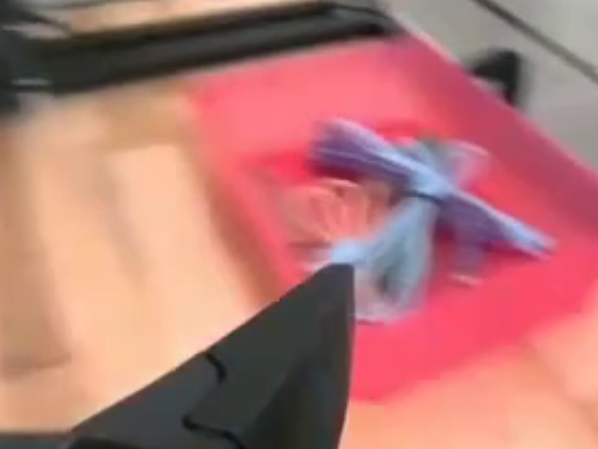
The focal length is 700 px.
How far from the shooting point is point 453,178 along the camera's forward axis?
0.457 m

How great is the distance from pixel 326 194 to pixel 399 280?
0.110m

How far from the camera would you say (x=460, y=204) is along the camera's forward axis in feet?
1.445

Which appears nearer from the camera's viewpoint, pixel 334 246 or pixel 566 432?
pixel 566 432

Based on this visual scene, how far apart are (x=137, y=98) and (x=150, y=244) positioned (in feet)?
0.626

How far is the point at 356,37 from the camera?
27.05 inches

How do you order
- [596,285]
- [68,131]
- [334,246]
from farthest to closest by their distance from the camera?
[68,131], [334,246], [596,285]

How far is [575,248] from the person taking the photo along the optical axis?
34.6 centimetres

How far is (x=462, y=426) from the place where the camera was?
350 mm

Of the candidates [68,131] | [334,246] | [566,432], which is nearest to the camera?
[566,432]

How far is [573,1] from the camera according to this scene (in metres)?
2.941

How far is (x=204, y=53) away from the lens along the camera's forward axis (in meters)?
0.651

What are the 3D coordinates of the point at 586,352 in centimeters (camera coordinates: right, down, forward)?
(15.9, 7.2, 37.7)

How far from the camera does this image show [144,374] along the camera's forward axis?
1.286ft

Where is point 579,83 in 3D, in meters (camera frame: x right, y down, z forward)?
(1.024, -0.514, 2.436)

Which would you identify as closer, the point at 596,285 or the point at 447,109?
the point at 596,285

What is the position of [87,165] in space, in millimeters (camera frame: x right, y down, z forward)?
(-149, -43, 543)

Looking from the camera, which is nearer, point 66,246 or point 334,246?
point 334,246

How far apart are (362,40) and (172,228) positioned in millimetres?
312

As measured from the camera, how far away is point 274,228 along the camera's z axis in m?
0.383

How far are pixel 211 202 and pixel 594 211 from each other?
0.254 meters

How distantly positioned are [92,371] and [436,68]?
316 mm

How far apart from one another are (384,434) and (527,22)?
9.083 feet
